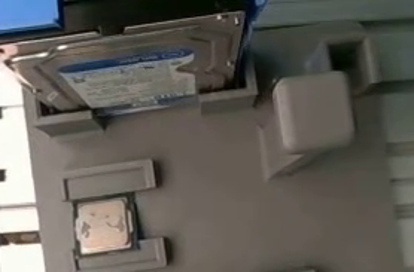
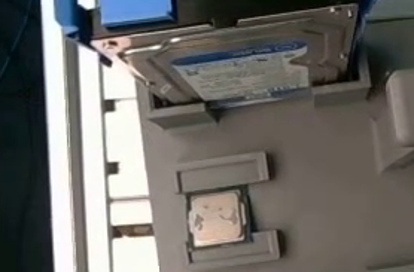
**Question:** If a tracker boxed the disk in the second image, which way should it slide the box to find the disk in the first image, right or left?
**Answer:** Left.

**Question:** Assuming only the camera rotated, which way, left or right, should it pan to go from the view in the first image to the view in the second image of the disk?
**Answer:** Left.

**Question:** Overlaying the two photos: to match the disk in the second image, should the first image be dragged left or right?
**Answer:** Right.

